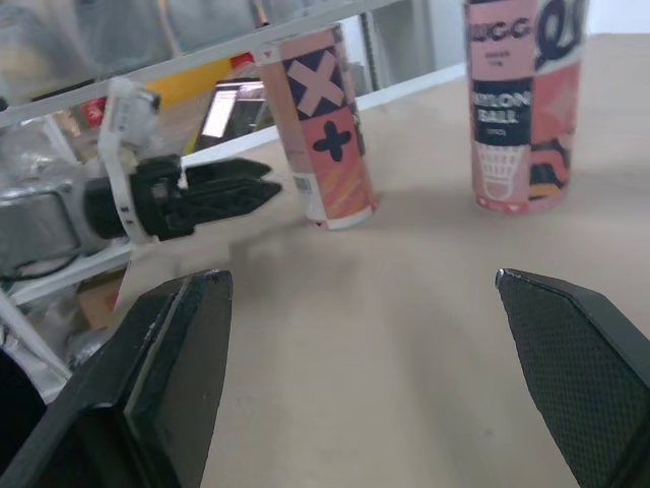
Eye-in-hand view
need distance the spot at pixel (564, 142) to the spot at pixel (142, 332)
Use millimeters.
274
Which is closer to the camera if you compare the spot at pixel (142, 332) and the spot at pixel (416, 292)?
spot at pixel (142, 332)
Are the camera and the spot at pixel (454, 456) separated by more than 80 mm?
Yes.
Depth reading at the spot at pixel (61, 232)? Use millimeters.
303
